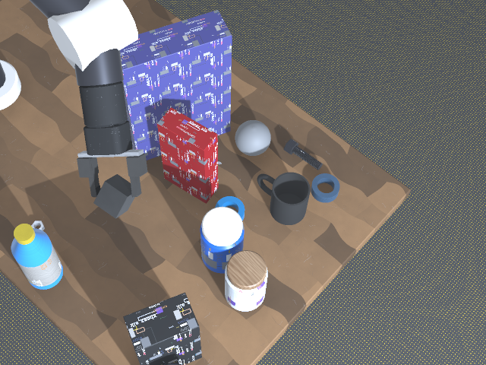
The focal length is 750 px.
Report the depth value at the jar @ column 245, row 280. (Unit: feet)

3.9

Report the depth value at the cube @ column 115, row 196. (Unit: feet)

3.4

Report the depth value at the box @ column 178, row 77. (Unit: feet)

4.1

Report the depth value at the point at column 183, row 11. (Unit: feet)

9.0

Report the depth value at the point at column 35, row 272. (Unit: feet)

4.0

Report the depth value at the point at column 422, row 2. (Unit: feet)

9.2

